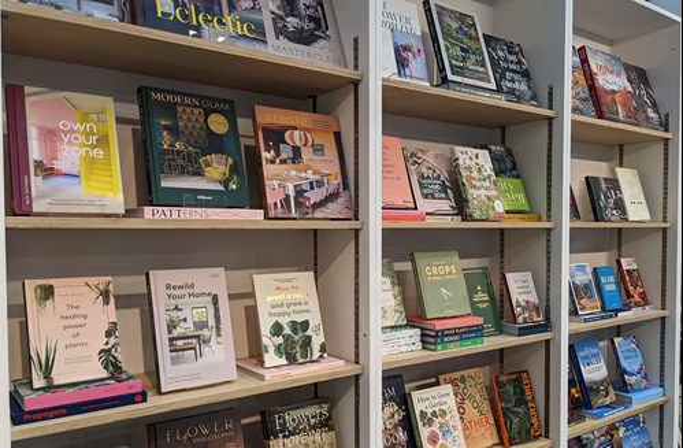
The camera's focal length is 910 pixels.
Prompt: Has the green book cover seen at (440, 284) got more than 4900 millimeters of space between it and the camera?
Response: no

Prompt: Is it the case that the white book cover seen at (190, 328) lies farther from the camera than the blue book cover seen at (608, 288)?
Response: no

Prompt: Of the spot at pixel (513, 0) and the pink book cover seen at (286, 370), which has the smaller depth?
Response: The pink book cover seen at (286, 370).

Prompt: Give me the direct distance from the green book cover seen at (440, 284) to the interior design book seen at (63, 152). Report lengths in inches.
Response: Around 44.6 inches.

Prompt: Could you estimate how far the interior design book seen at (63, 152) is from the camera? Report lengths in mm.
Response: I'd estimate 1988 millimeters.

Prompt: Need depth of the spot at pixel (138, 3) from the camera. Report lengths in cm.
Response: Depth: 210.3 centimeters.

